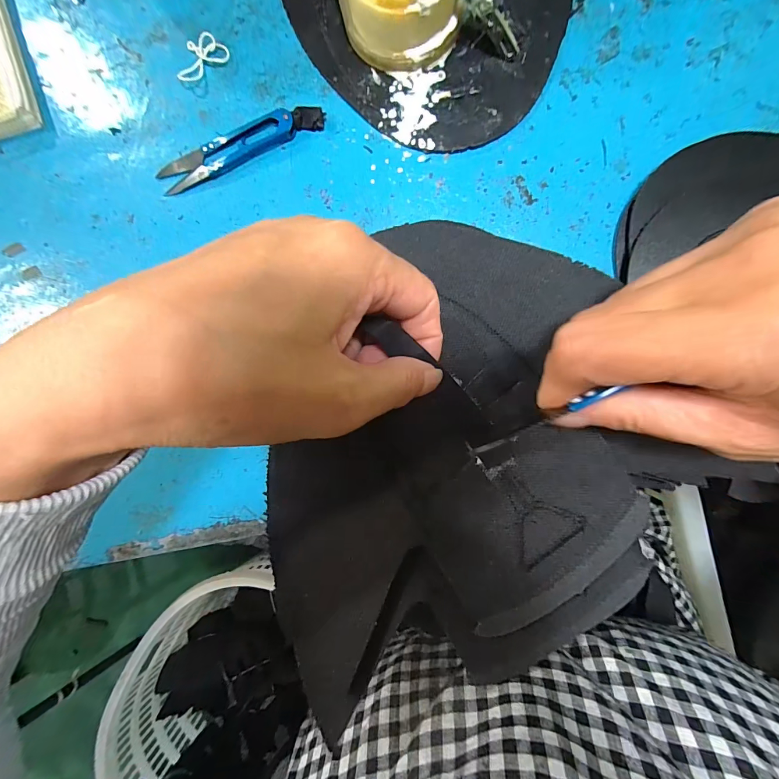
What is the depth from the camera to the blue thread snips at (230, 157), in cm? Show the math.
Opposite edges: (164, 179), (320, 107)
Physical span across the view ~ 12.3 cm
Span in pixels = sqrt((320 - 164)**2 + (179 - 107)**2) = 172 px
Focal length ~ 350 px
Distance = focal length * physical span / span in pixels = 350 * 12.3 / 172 = 25.0 cm
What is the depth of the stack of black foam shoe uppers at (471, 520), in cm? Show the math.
Opposite edges: (474, 229), (474, 680)
Physical span across the view ~ 19.3 cm
Span in pixels = 680 - 229 = 451 px
Distance = focal length * physical span / span in pixels = 350 * 19.3 / 451 = 15.0 cm
